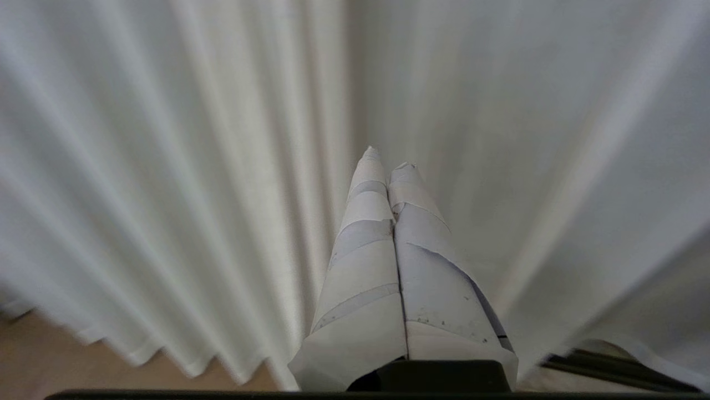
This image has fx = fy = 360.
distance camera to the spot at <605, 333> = 1135 mm
